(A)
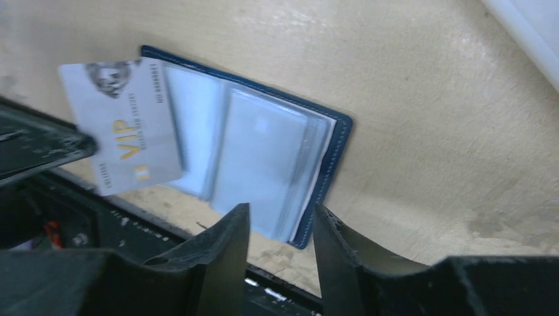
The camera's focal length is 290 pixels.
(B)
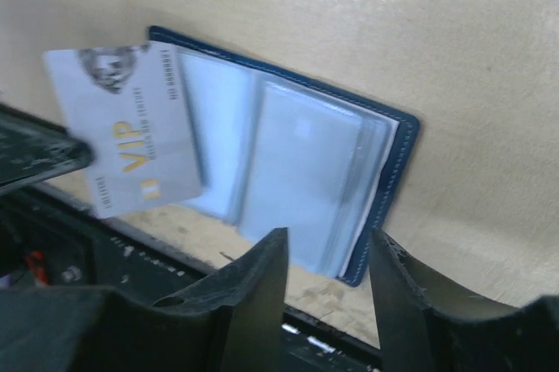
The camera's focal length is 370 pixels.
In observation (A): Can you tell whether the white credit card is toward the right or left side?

Left

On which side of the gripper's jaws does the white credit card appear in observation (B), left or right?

Left

